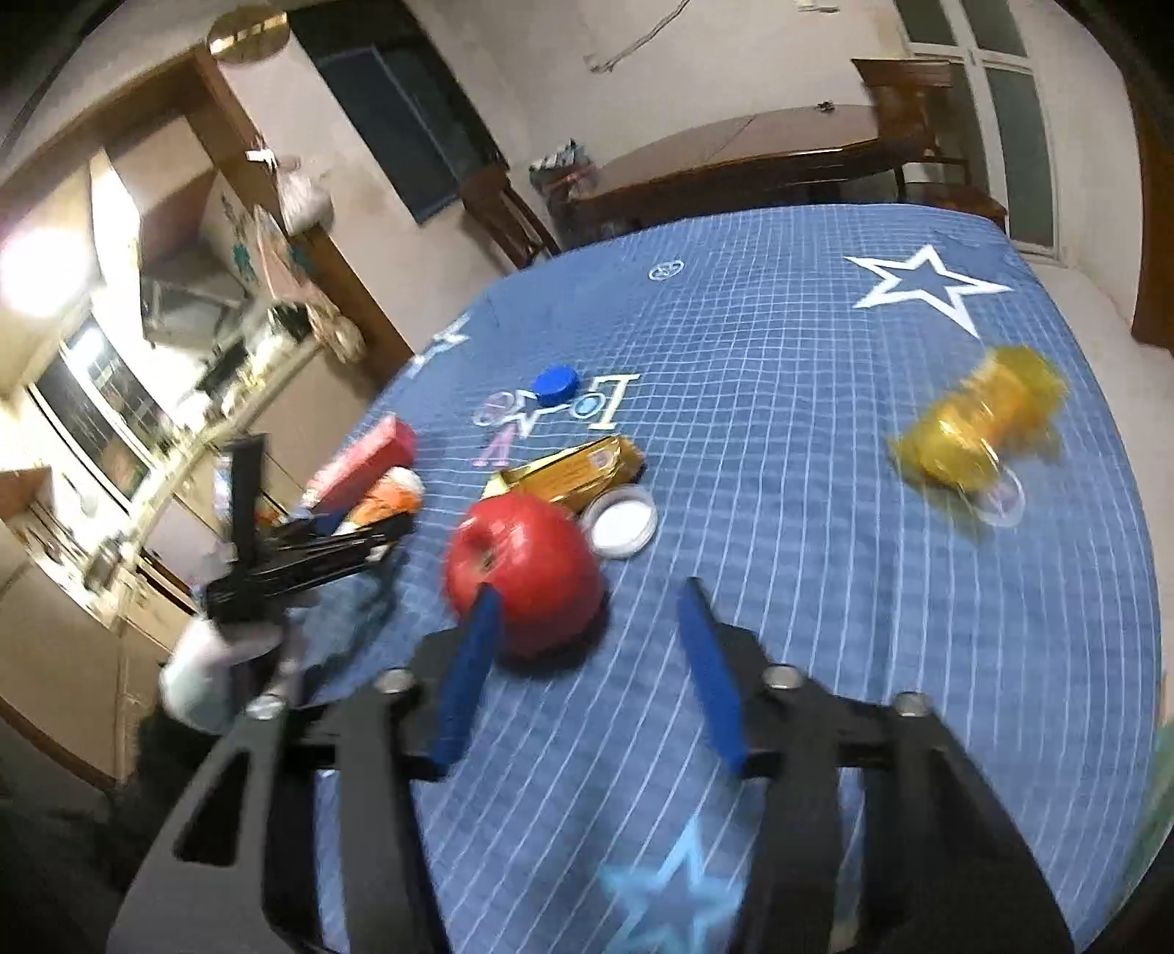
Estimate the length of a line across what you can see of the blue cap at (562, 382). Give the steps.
Physical size: about 3.7 cm
Edge pixels: (534, 392), (578, 377)
Size in the image = sqrt((578 - 534)^2 + (392 - 377)^2) = 46 px
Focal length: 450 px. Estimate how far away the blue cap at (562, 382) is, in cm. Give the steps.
Distance from the camera = focal length * physical size / size in the image = 450 * 3.7 / 46 = 36.2 cm
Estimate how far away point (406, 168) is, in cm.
137.2
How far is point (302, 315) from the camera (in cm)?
140.1
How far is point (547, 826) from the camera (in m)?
0.150
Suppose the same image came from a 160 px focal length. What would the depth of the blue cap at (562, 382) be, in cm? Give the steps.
Distance from the camera = focal length * physical size / size in the image = 160 * 3.7 / 46 = 12.9 cm
